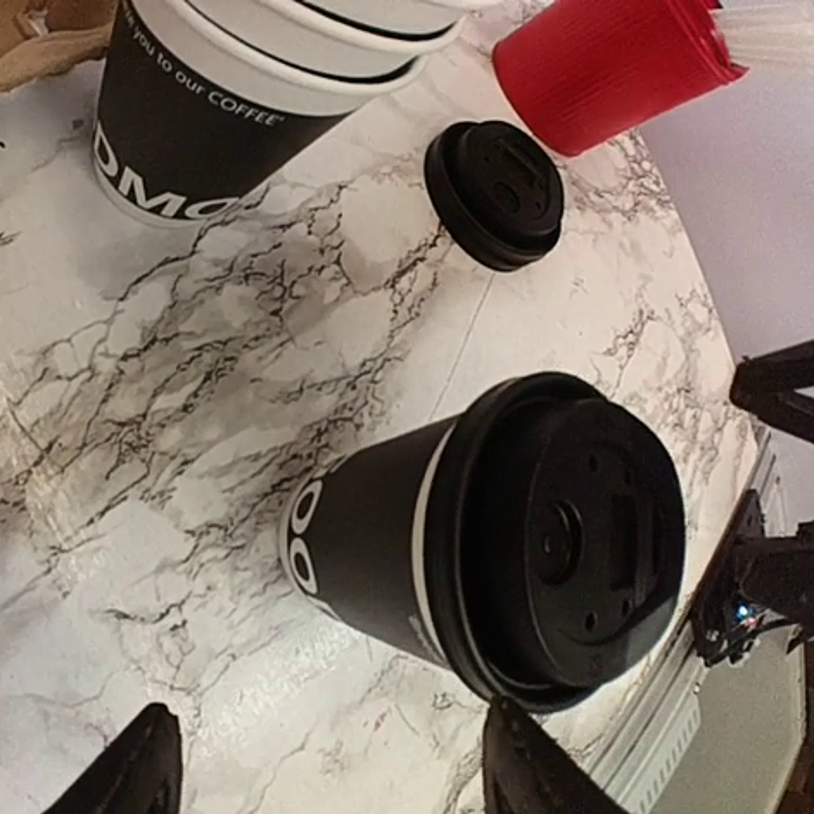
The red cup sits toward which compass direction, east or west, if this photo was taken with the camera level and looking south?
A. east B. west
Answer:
B
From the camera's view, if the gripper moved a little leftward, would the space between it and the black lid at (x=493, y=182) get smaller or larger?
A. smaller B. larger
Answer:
B
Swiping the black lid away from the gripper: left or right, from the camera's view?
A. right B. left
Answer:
A
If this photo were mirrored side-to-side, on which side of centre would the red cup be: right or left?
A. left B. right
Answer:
A
